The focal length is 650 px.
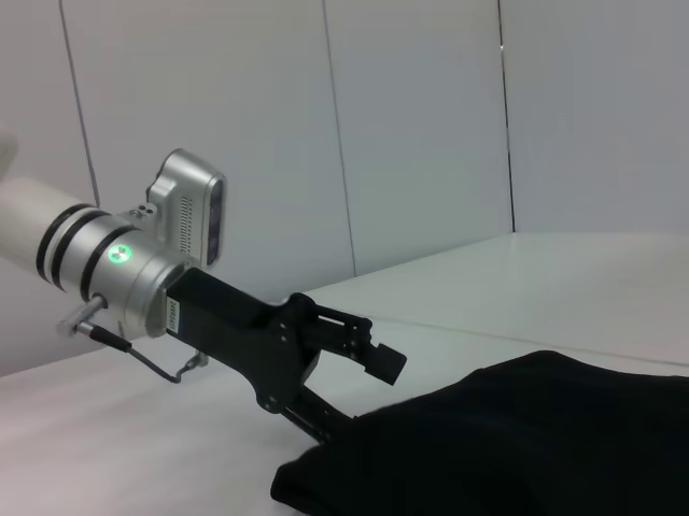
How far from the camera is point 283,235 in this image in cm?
101.1

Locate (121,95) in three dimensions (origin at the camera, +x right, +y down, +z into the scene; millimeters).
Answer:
(-300, -216, 859)

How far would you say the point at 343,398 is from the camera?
1.750 feet

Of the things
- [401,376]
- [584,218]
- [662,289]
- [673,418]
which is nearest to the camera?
[673,418]

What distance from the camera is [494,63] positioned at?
1.25 meters

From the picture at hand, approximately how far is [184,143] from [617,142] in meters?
0.71

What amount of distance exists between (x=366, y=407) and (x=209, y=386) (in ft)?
0.57

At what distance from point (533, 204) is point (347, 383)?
81.6 cm

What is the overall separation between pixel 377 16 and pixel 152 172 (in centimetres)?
46.8

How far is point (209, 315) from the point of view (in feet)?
1.33

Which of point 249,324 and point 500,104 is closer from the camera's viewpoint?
point 249,324

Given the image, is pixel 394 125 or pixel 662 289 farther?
pixel 394 125

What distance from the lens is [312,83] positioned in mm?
1023

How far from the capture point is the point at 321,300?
919 mm

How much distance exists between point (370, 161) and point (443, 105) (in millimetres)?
194

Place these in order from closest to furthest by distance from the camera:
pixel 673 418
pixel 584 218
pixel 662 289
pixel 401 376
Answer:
pixel 673 418, pixel 401 376, pixel 662 289, pixel 584 218

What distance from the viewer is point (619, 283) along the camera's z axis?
81.5cm

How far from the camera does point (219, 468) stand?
43.7 centimetres

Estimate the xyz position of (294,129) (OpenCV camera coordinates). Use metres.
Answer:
(-0.088, -0.202, 1.010)

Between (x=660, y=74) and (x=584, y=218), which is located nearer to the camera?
(x=660, y=74)

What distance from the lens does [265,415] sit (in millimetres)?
517

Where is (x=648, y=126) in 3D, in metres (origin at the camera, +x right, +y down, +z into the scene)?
(0.483, -0.218, 1.070)

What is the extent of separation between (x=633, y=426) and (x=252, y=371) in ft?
0.77
